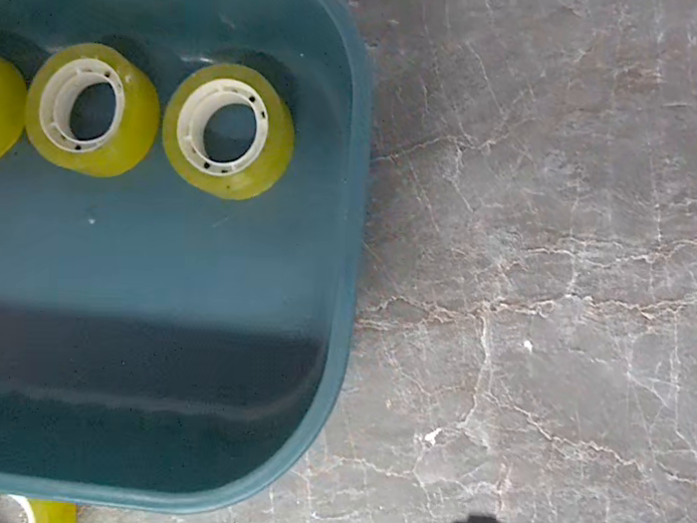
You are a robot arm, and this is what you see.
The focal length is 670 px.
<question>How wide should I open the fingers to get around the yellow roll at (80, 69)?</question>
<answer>About 0.051 m across.</answer>
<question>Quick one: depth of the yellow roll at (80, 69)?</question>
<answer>About 0.270 m.</answer>
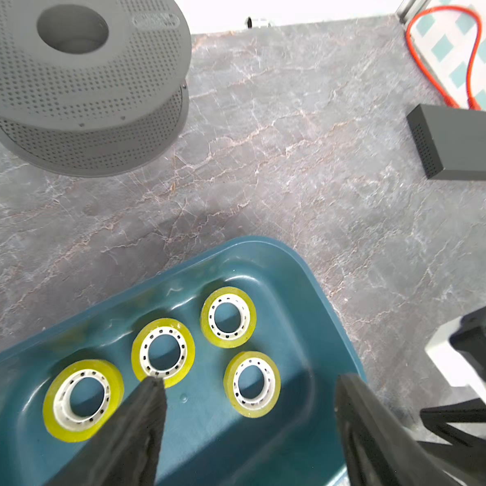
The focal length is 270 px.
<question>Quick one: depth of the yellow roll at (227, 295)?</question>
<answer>About 0.243 m.</answer>
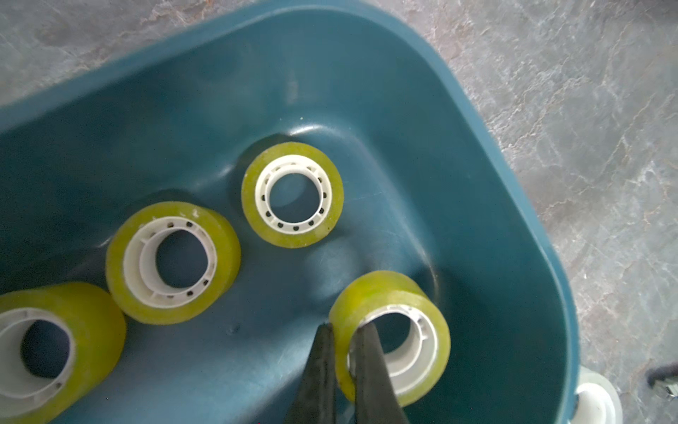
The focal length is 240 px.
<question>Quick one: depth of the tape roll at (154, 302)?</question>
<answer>About 0.099 m.</answer>
